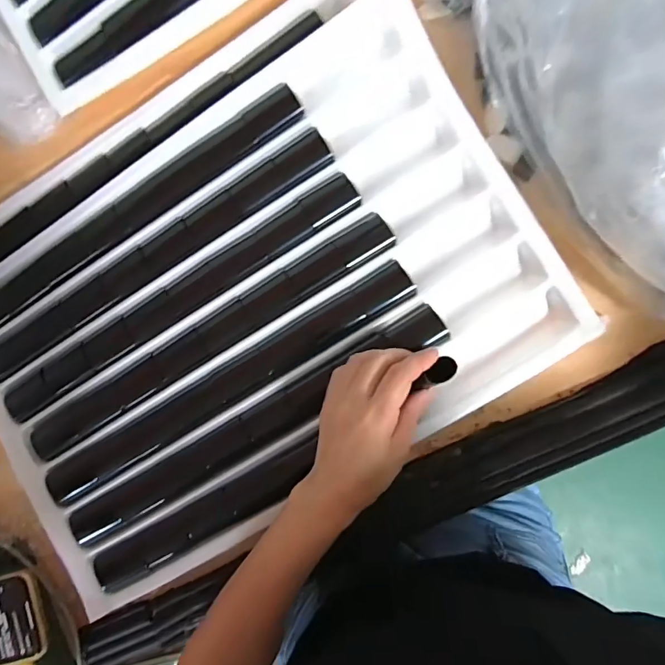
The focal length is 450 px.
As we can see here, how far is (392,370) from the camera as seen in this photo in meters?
0.324

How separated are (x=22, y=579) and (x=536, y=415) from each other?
475 mm

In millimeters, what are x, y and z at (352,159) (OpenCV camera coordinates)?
(14, -144, 412)

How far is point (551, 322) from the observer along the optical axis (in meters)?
0.400

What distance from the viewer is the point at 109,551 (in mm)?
374

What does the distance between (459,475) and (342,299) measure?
18.4 centimetres

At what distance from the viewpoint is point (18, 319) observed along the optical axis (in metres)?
0.410

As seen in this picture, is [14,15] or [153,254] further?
[14,15]

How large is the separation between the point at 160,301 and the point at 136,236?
2.59 inches

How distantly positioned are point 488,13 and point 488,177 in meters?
0.116

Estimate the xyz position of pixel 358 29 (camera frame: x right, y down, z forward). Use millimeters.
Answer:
(19, -246, 411)

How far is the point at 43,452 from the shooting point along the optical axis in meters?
0.386

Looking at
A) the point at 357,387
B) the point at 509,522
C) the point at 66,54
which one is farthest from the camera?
the point at 509,522

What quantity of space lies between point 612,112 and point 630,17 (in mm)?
61

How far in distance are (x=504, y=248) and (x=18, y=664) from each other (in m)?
0.566

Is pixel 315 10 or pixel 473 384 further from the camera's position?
pixel 315 10

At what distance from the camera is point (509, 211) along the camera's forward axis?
1.317 feet

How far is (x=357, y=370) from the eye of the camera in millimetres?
332

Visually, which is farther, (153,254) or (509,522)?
(509,522)

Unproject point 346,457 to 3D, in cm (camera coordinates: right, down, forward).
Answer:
(0.9, 8.8, 30.9)

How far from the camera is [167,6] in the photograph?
0.438 m

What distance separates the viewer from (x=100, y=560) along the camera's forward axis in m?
0.371

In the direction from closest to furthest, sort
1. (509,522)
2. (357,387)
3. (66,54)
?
(357,387) < (66,54) < (509,522)
